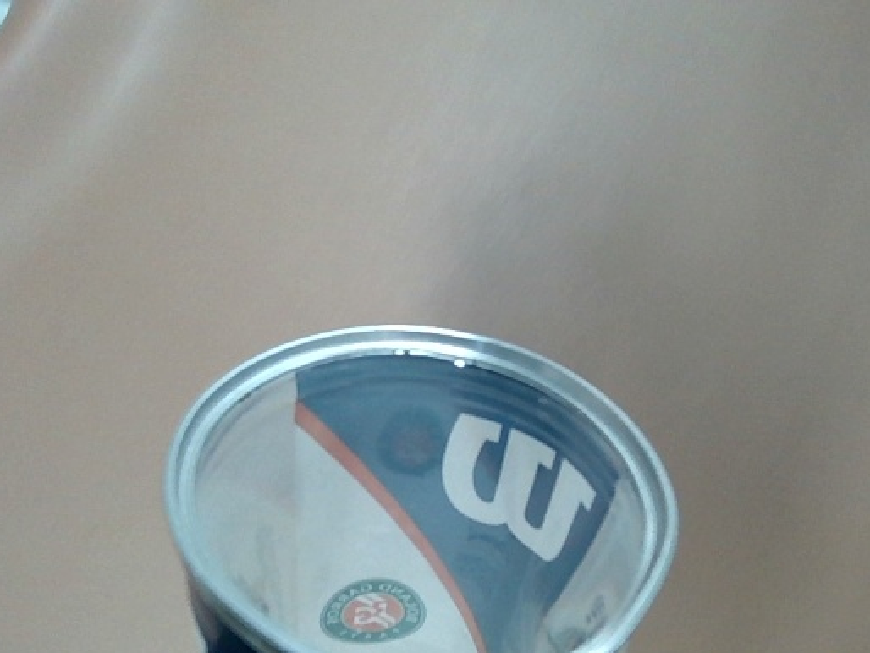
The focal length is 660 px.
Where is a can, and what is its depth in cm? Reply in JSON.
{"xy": [423, 525], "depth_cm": 15.5}
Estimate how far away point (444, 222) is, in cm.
35.8
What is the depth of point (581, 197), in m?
0.37
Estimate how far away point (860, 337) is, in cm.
37.3
